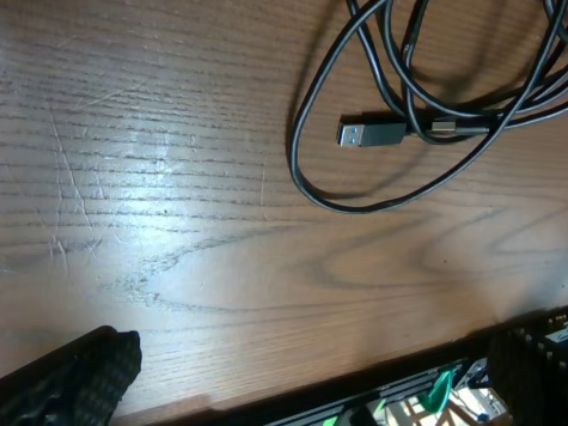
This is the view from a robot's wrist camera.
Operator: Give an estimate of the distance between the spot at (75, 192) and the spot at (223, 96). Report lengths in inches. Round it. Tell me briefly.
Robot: As the crow flies, the spot at (75, 192) to the spot at (223, 96) is 3 inches.
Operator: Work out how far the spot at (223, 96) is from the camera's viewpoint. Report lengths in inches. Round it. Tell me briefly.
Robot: In this image, the depth of the spot at (223, 96) is roughly 7 inches.
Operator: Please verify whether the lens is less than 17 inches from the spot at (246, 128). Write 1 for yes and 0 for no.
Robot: 1
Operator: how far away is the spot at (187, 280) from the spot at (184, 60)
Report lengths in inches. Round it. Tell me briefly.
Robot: Taking depth into account, the spot at (184, 60) and the spot at (187, 280) are 5 inches apart.
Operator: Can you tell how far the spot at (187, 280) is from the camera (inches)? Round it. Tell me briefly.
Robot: The camera sees the spot at (187, 280) at a depth of 9 inches.
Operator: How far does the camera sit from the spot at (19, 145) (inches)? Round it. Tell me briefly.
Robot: The spot at (19, 145) is at a depth of 6 inches.
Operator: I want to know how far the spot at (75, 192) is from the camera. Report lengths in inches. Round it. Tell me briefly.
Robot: The spot at (75, 192) lies at roughly 7 inches from the camera.
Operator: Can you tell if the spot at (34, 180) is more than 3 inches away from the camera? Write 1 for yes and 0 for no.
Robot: 1
